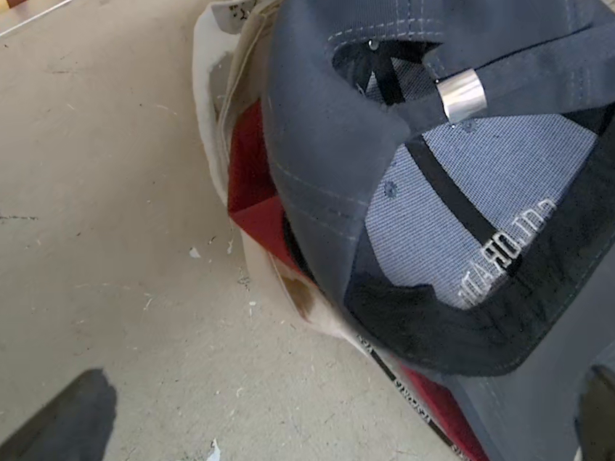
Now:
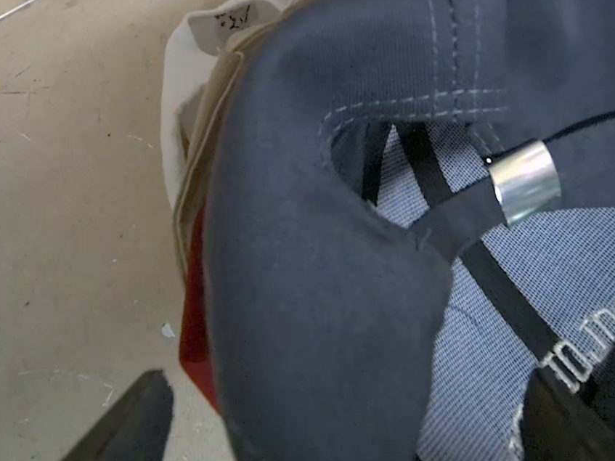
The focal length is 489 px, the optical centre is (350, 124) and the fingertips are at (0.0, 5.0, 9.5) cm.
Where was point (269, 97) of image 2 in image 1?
[299, 11]
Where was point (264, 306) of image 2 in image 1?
[302, 110]
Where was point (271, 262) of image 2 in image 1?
[304, 94]
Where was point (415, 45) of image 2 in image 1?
out of view
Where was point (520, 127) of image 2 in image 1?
[458, 59]
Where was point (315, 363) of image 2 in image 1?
[331, 136]
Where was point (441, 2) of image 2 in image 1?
out of view
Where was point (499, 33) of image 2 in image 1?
out of view
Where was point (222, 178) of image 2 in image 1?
[273, 54]
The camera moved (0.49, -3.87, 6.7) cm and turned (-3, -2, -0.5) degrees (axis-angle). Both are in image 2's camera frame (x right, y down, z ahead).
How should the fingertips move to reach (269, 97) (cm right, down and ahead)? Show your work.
Same point in image 1: (299, 11)
Lens distortion: small, but non-square pixels can throw off triangulation
Depth ≈ 9.5 cm
Right of the camera = (x - centre x) * depth / focal length = (269 - 350) * 9.5 / 489 = -1.6 cm
Down from the camera = (y - centre y) * depth / focal length = (97 - 124) * 9.5 / 489 = -0.5 cm
From the fingertips = (right, down, depth) - fingertips = (-1.6, -0.5, 9.5) - (0.0, 5.0, 9.5) = (-1.6, -5.5, 0.0) cm
Would the fingertips close on that exact spot? no
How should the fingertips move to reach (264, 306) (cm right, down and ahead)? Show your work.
Same point in image 1: (302, 110)
Lens distortion: small
Without the rotation = (302, 110) rotated by (3, 2, 0.5) degrees = (319, 84)
Disparity in y = 84 - 306 = -222 px
Pixels from centre = 84 - 124 = -40 px
Depth = (focal length * move down - pixels from centre * move ahead) / disparity = (489 * (-3.87) - (-40) * 6.7) / (-222) = (-1892.43 - (-268)) / (-222) = -1624.43 / (-222) = 7.3 cm
Right of the camera = (x - centre x) * depth / focal length = (264 - 350) * 7.3 / 489 = -1.3 cm
Down from the camera = (y - centre y) * depth / focal length = (306 - 124) * 7.3 / 489 = 2.7 cm
From the fingertips = (right, down, depth) - fingertips = (-1.3, 2.7, 7.3) - (0.0, 5.0, 9.5) = (-1.3, -2.3, -2.2) cm
Would the fingertips close on that exact spot? no
